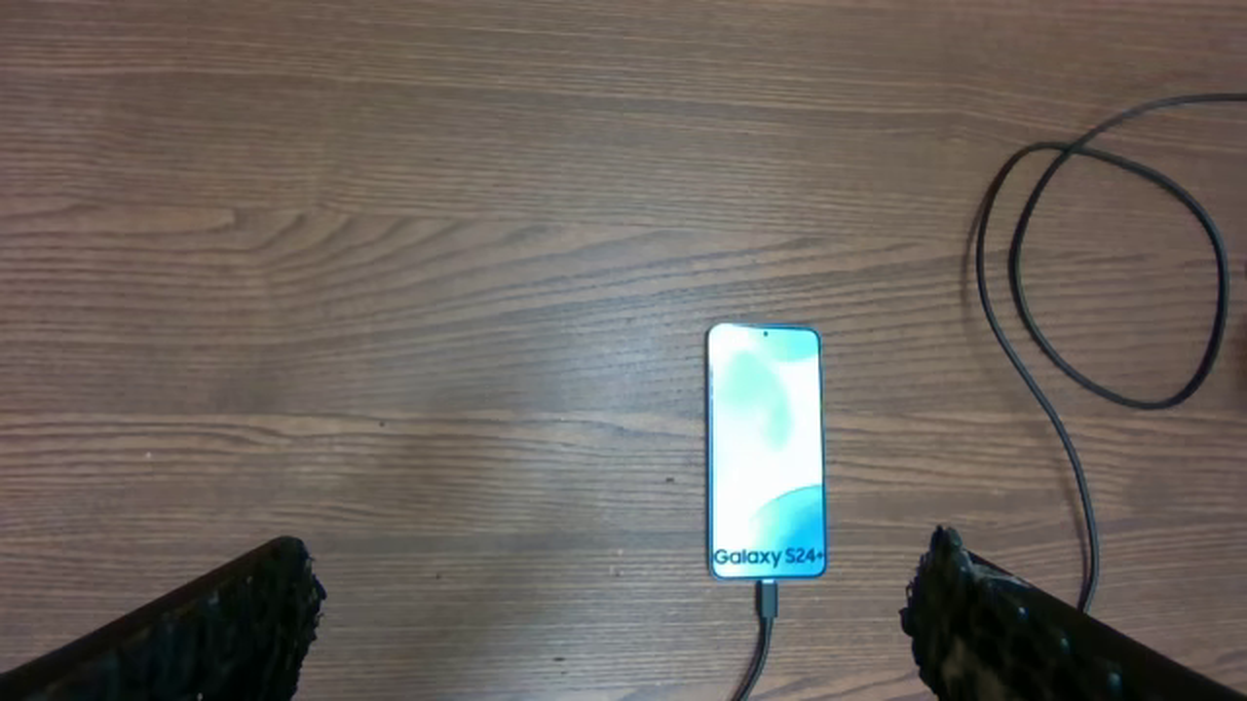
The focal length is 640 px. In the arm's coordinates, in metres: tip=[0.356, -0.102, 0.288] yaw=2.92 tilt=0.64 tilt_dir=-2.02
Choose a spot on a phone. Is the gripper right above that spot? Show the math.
Phone: pixel (764, 370)
Going straight down, the gripper lands at: (539, 487)
Offset right in the image ≈ 0.141 m
Offset up in the image ≈ 0.074 m
Image right, in the arm's axes = (cos(yaw), sin(yaw)) = (cos(2.92), sin(2.92)) = (-0.976, 0.220)
Image up, in the arm's axes = (-sin(yaw), cos(yaw)) = (-0.220, -0.976)
Move = offset right × image right + offset up × image up = 0.141 × (-0.976, 0.220) + 0.074 × (-0.220, -0.976) = (-0.154, -0.041) m
Target = tip + move = (0.356, -0.102) + (-0.154, -0.041) = (0.202, -0.143) m
Length of the move = √((-0.154)² + (-0.041)²) = 0.159 m
Lined up (within 0.02 m)? 0.159 ≥ 0.02, so no
